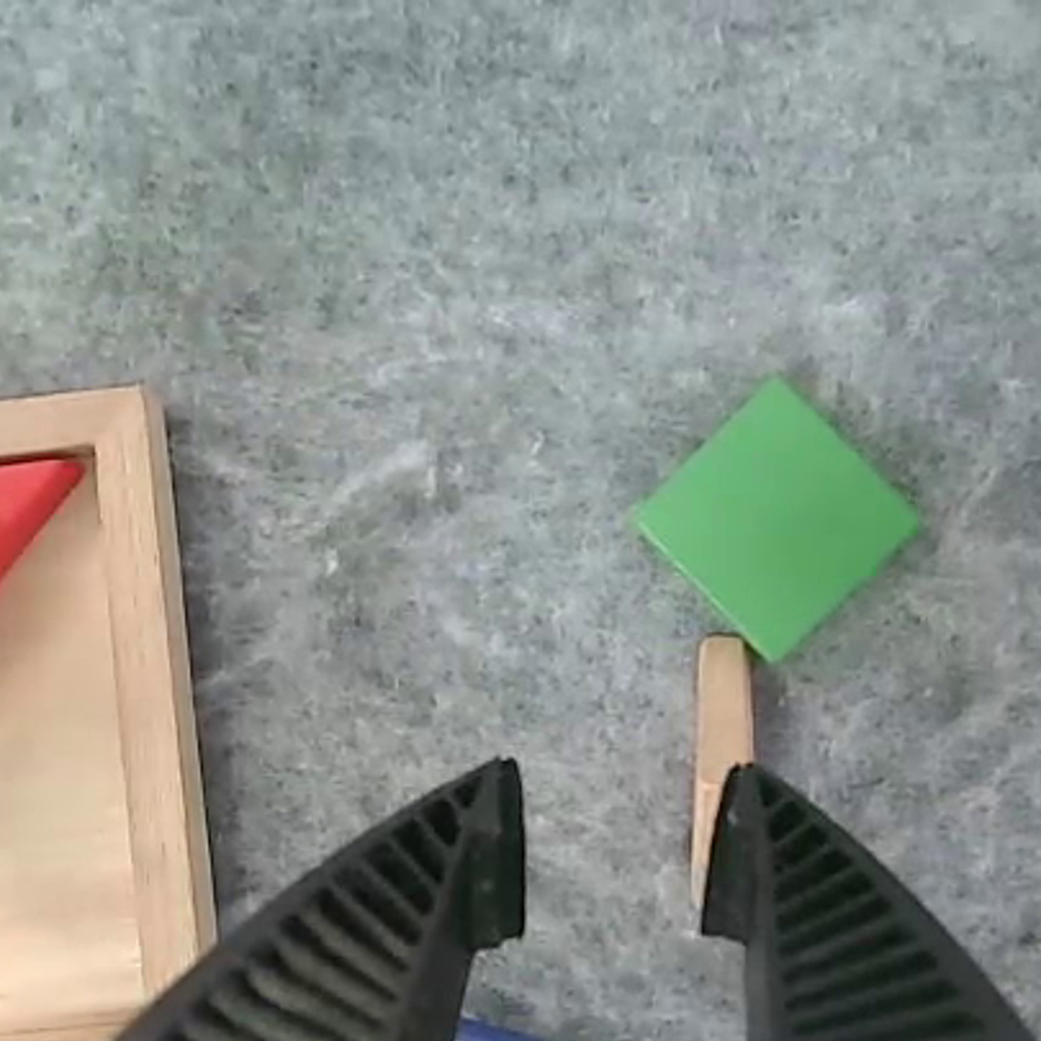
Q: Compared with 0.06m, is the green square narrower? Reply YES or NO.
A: YES.
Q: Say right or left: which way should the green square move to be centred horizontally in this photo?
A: Left.
